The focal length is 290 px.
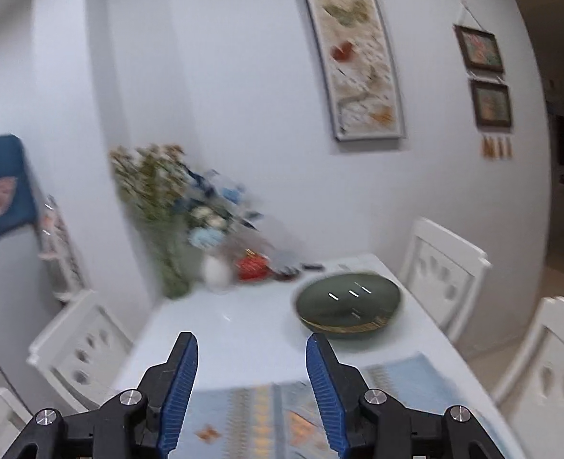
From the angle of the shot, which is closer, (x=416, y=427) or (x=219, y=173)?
(x=416, y=427)

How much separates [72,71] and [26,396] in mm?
1173

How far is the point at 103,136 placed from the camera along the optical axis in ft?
2.413

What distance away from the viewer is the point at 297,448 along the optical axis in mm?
365

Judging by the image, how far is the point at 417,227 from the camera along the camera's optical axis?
0.913 meters

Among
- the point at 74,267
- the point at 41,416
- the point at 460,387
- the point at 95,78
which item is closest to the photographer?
the point at 41,416

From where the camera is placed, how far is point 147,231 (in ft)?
3.000

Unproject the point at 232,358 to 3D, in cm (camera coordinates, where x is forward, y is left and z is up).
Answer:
(62.5, 11.1, -29.5)

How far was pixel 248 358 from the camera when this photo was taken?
2.032 ft

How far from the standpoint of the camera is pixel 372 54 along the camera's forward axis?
2.874 ft

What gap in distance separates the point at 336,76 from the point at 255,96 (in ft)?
0.931

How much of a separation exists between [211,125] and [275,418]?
0.867 metres

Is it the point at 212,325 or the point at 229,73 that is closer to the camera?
the point at 212,325

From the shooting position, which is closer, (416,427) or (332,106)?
(416,427)

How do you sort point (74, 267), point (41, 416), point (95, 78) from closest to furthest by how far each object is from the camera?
point (41, 416)
point (95, 78)
point (74, 267)

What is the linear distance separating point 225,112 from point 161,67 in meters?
0.292

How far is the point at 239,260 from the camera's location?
1.015 m

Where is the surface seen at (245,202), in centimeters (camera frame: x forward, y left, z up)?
(100.3, 12.4, 9.2)

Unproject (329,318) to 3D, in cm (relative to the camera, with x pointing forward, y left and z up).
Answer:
(69.8, -11.9, -21.5)

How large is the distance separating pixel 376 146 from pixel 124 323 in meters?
1.096

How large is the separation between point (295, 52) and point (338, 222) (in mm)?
627

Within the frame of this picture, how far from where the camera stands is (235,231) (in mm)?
1027

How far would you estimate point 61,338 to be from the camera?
20.58 inches
